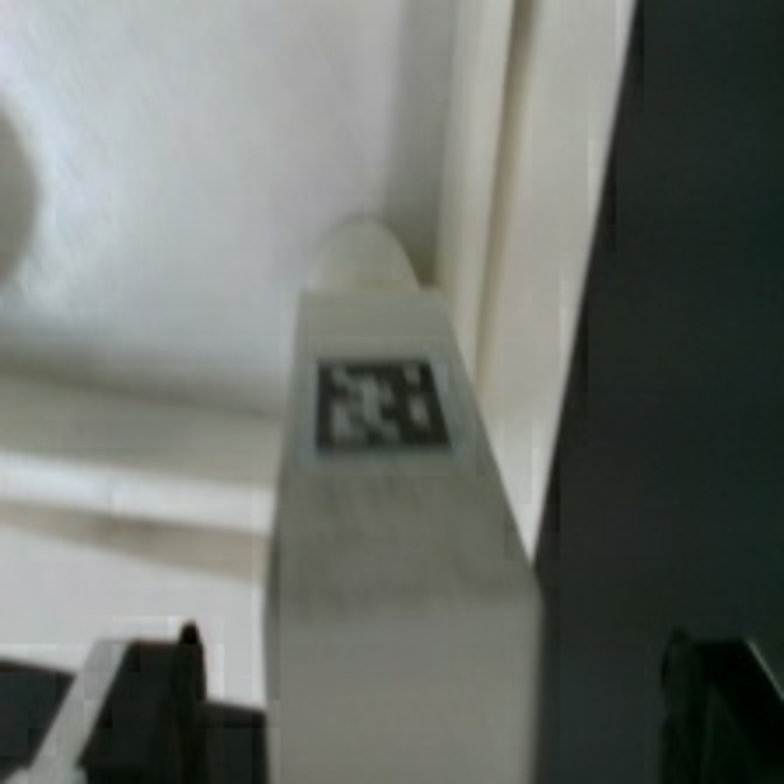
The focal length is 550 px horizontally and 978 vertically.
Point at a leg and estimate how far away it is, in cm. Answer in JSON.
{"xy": [393, 526], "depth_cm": 7.1}
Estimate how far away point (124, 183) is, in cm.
13.8
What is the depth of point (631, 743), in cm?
19.6
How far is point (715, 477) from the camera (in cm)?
17.8
